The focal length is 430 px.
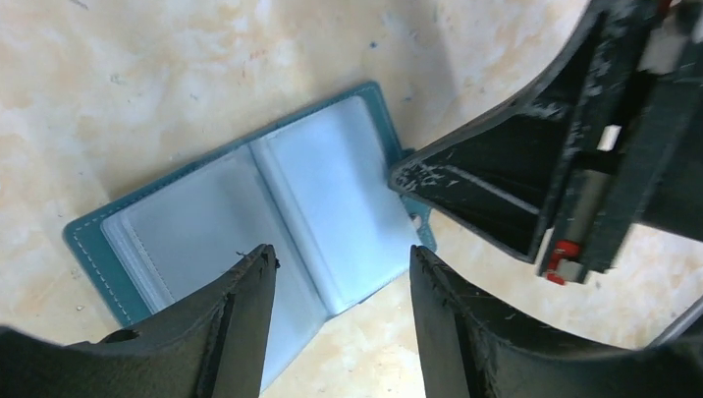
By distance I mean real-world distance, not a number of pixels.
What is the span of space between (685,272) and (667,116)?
0.34 metres

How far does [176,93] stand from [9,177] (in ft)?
0.23

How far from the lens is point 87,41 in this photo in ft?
0.55

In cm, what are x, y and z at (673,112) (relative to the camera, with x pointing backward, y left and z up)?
(-11.9, -8.9, 2.4)

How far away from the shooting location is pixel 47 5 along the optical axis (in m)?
0.16

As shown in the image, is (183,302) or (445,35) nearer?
(183,302)

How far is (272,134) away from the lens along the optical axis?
19.3cm

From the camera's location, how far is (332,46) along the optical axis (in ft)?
0.69

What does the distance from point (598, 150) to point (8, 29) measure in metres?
0.22

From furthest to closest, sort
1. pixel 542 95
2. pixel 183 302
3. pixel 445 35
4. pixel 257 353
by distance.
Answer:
pixel 445 35, pixel 542 95, pixel 257 353, pixel 183 302

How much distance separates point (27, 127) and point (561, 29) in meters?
0.30

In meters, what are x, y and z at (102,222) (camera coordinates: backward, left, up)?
(-0.170, 0.102, -0.010)

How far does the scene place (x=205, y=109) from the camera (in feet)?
0.62

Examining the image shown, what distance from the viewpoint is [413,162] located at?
20.3cm

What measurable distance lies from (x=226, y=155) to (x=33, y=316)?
10.2 cm

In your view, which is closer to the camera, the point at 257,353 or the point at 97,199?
the point at 257,353

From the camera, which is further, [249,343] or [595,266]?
[595,266]

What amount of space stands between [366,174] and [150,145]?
10.1 centimetres

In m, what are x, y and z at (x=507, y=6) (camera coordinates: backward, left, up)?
(-0.257, -0.094, 0.116)

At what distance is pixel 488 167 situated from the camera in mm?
182

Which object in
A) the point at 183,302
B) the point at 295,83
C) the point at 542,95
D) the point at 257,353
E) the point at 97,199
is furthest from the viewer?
the point at 295,83

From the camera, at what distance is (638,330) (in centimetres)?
35.4

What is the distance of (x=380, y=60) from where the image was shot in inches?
8.81
